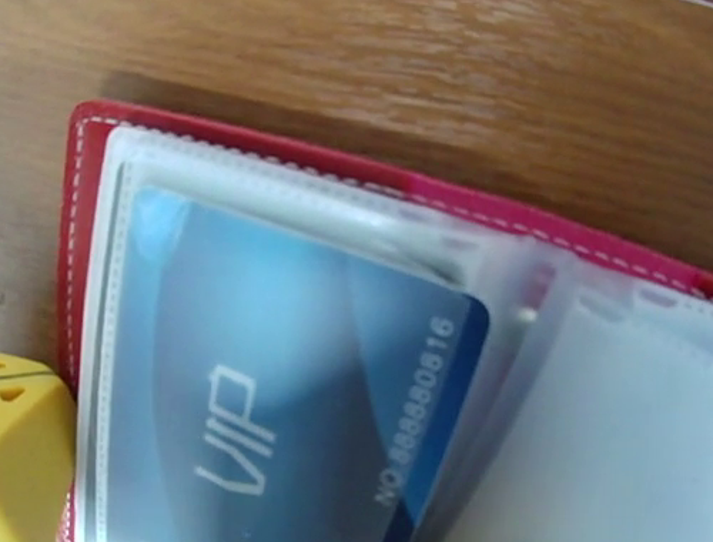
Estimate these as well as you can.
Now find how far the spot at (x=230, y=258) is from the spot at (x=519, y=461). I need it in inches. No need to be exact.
~2 inches.
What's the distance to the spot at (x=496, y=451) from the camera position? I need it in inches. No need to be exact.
~3 inches.
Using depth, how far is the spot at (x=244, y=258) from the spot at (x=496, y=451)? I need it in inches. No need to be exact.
~2 inches.
